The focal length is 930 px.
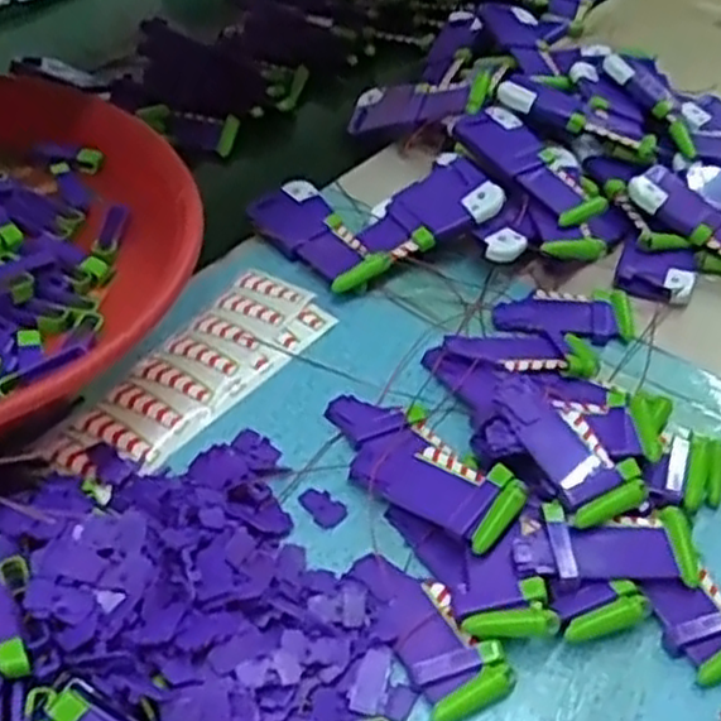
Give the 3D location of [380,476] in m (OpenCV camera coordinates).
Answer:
(0.011, 0.060, 0.479)

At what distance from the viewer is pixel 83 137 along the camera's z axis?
1.934 ft

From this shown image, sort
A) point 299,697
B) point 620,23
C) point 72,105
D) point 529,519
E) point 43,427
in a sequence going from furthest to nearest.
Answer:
1. point 620,23
2. point 72,105
3. point 43,427
4. point 529,519
5. point 299,697

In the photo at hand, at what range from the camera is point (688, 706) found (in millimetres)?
414

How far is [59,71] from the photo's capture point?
0.72 m

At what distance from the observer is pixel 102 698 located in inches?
14.49

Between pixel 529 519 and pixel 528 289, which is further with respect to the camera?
pixel 528 289

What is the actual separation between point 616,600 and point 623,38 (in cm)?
72.2

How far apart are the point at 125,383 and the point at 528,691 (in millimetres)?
274

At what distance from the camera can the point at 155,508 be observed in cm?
44.0

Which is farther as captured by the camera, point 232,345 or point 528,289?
point 528,289

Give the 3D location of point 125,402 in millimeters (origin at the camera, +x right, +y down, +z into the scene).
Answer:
(-129, 23, 517)

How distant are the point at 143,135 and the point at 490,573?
333 mm

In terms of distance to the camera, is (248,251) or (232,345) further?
(248,251)

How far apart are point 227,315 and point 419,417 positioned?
0.14 meters

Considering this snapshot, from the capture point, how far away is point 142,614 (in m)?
0.39

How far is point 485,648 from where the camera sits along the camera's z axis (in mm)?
419

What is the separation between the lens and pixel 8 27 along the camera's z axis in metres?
0.88

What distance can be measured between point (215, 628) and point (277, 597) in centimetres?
4.0

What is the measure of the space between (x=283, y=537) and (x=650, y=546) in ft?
0.60

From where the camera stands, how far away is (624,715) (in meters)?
0.41

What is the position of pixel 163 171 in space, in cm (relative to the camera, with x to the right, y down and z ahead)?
(-11.4, -11.0, 54.8)

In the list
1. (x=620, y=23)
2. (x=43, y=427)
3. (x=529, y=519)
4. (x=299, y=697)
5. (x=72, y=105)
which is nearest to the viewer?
(x=299, y=697)
